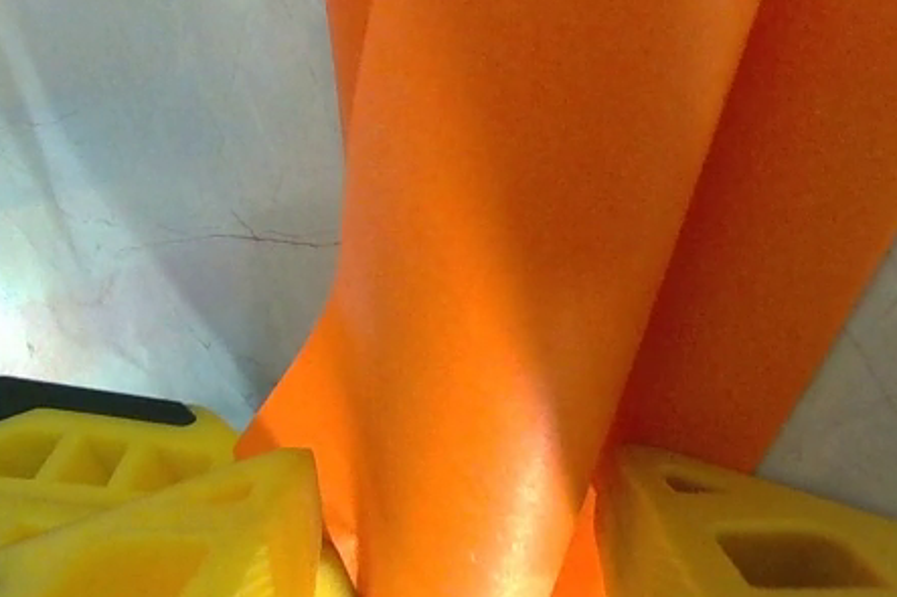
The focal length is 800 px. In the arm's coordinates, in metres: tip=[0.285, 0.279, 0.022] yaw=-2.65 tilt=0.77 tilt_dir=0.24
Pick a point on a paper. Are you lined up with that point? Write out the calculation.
Paper: at (565, 5)
Going straight down, the gripper lands at: (459, 490)
Gap right in the image: about 0.015 m
Gap up in the image: about 0.056 m
Image right, in the arm's axes = (cos(yaw), sin(yaw)) = (cos(-2.65), sin(-2.65)) = (-0.882, -0.472)
Image up, in the arm's axes = (-sin(yaw), cos(yaw)) = (0.472, -0.882)
Move = gap right * image right + gap up * image up = 0.015 * (-0.882, -0.472) + 0.056 * (0.472, -0.882) = (0.013, -0.056) m
Target = tip + move = (0.285, 0.279) + (0.013, -0.056) = (0.298, 0.223) m
Length of the move = sqrt(0.013^2 + (-0.056)^2) = 0.057 m
Lined up (within 0.02 m)? 0.057 >= 0.02, so no
